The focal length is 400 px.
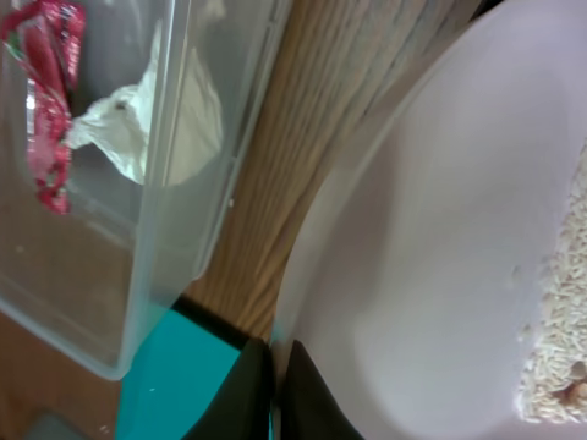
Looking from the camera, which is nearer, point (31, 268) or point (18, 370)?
point (31, 268)

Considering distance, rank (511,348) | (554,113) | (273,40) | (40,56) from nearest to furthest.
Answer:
(554,113)
(511,348)
(273,40)
(40,56)

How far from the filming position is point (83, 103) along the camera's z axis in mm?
270

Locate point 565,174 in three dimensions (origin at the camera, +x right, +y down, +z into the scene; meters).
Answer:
(0.088, -0.015, 0.132)

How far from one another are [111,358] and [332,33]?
0.737 feet

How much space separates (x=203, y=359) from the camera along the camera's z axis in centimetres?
37.5

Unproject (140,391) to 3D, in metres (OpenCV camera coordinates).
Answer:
(-0.181, 0.203, 0.458)

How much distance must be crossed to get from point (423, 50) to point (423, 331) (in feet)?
0.429

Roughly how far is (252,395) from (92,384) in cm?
54.1

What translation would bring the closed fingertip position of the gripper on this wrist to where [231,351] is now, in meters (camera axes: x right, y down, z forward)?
(-0.049, 0.081, 0.253)

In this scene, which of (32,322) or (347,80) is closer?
(347,80)

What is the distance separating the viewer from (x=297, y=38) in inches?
8.06

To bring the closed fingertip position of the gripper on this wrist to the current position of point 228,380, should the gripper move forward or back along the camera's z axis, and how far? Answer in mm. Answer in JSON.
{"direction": "back", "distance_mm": 22}

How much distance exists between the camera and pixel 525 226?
0.133 metres

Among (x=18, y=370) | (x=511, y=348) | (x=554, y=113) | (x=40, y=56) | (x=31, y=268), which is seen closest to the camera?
(x=554, y=113)

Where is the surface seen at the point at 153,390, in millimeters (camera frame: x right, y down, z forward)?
(-160, 194, 443)

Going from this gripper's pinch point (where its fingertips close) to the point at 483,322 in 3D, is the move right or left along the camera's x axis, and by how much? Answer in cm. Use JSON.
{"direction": "right", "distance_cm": 7.0}

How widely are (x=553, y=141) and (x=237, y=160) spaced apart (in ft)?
0.559

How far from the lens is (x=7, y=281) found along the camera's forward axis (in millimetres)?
256

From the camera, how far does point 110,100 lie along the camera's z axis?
22.8 cm

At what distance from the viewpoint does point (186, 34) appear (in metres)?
0.186

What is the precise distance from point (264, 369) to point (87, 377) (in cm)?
52.3

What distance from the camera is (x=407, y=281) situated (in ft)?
0.390

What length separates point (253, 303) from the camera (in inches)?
12.37

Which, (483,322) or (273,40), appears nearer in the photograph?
(483,322)

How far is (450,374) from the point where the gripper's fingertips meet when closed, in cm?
7.6

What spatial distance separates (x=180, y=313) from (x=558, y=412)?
10.88 inches
